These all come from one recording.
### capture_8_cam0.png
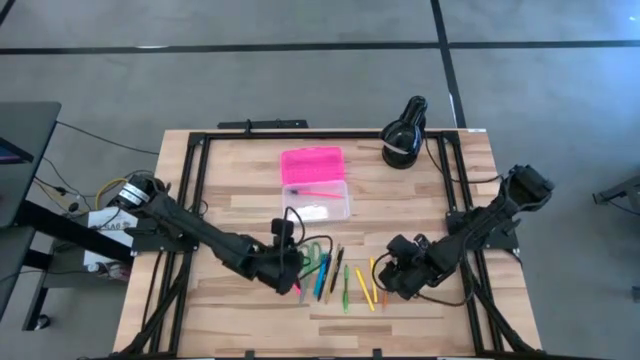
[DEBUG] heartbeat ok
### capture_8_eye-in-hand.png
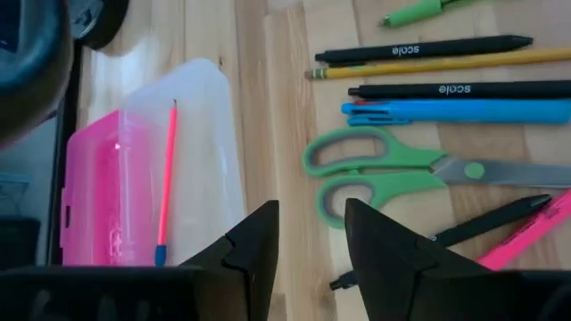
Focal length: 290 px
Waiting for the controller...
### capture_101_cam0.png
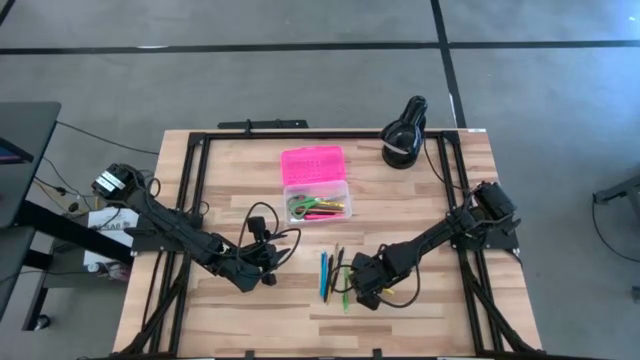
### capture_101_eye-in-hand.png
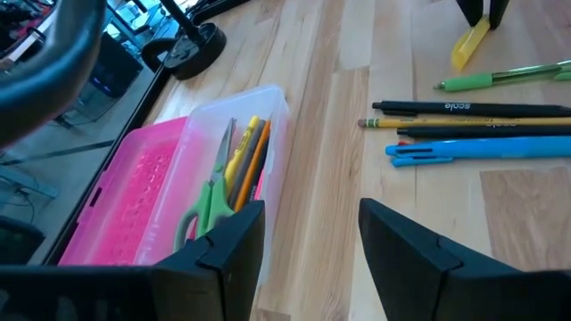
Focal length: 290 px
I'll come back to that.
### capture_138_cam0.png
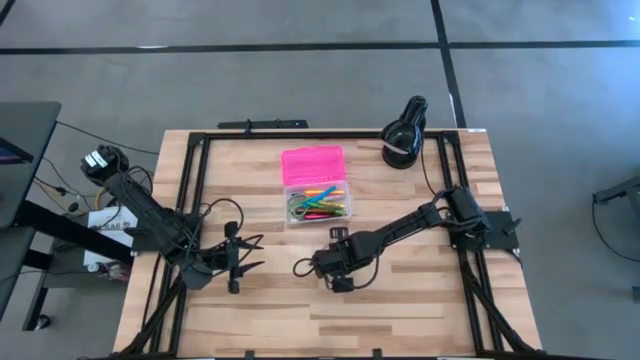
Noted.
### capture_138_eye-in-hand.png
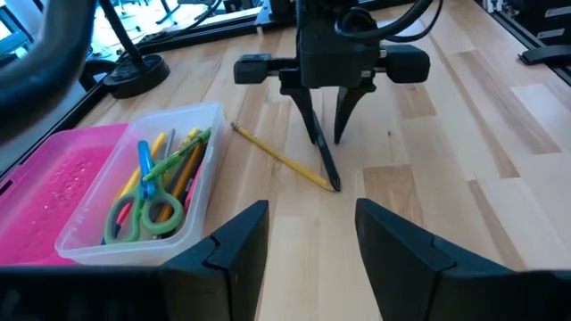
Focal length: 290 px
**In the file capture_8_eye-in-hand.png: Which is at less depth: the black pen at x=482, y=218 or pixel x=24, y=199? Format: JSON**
{"answer": "black pen at x=482, y=218"}

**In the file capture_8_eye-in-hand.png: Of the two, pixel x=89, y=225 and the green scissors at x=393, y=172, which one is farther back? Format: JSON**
{"answer": "pixel x=89, y=225"}

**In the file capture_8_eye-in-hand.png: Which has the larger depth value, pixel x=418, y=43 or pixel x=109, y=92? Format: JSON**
{"answer": "pixel x=109, y=92"}

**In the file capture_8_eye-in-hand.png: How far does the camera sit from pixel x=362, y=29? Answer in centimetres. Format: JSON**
{"answer_cm": 23.6}

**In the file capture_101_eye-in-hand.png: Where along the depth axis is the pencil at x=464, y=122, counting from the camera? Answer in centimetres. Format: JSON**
{"answer_cm": 23.0}

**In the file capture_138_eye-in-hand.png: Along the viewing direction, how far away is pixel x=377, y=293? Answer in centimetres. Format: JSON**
{"answer_cm": 8.6}

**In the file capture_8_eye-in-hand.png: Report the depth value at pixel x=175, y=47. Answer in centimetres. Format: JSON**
{"answer_cm": 35.5}

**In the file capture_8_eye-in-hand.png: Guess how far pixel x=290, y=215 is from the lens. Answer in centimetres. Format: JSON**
{"answer_cm": 24.3}

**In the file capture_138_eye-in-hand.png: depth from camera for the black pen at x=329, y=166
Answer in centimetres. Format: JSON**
{"answer_cm": 30.6}

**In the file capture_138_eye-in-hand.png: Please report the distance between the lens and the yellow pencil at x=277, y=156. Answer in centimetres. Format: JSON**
{"answer_cm": 34.1}

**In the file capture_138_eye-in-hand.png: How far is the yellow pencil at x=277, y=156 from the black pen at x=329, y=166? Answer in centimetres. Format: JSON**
{"answer_cm": 6.7}

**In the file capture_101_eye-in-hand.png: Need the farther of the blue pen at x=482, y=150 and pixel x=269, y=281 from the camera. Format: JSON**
{"answer": "pixel x=269, y=281"}

